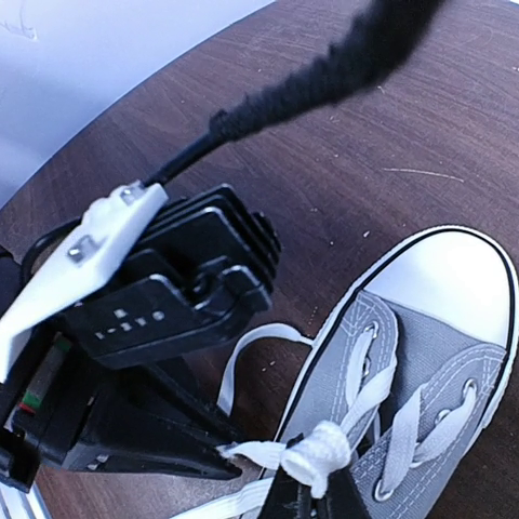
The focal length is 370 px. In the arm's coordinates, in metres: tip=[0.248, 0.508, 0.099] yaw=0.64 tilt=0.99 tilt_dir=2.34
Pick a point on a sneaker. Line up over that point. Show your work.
Sneaker: at (402, 383)
Where the gripper would land: (348, 458)
Error right in the image ≈ 0.027 m
Error up in the image ≈ 0.025 m
Image right, in the arm's axes = (cos(yaw), sin(yaw)) = (cos(0.64), sin(0.64)) = (0.802, 0.597)
Image up, in the arm's axes = (-sin(yaw), cos(yaw)) = (-0.597, 0.802)
Move = error right * image right + error up * image up = 0.027 * (0.802, 0.597) + 0.025 * (-0.597, 0.802) = (0.007, 0.036) m
Target = tip + move = (0.248, 0.508) + (0.007, 0.036) = (0.255, 0.544) m
Length of the move = sqrt(0.007^2 + 0.036^2) = 0.037 m
Already lined up (within 0.02 m)? 0.037 >= 0.02, so no
